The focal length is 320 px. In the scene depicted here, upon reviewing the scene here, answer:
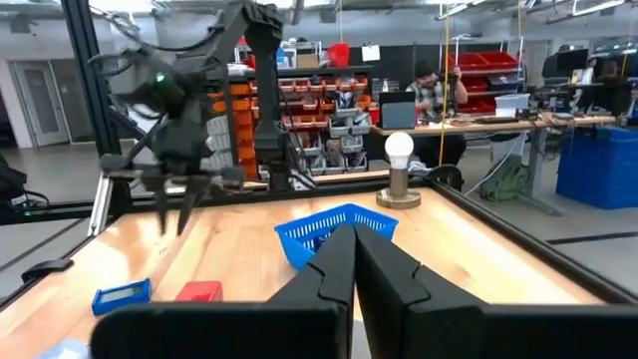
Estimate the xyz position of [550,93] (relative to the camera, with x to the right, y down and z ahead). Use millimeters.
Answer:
(2407, -919, 3349)

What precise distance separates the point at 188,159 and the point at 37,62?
5.389 metres

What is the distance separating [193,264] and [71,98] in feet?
16.969

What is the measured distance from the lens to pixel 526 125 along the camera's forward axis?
2.257 metres

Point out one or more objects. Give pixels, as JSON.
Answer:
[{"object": "blue tray", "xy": [297, 239]}, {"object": "person", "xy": [429, 95]}]

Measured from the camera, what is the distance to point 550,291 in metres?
0.380

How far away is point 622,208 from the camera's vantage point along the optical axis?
239.6cm

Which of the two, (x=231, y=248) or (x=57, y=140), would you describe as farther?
(x=57, y=140)

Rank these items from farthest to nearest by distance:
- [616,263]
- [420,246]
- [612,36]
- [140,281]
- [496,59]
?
[612,36]
[496,59]
[616,263]
[420,246]
[140,281]

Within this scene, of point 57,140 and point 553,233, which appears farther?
point 57,140

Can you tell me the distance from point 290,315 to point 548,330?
0.028m

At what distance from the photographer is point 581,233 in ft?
6.760

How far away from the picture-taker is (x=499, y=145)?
2.923m

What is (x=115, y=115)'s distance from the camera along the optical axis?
670mm

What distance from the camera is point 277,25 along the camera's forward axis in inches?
26.39

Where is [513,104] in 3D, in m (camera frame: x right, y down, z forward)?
(1.484, -0.590, 2.464)

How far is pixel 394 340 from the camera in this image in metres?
0.064

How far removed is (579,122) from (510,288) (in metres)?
2.554
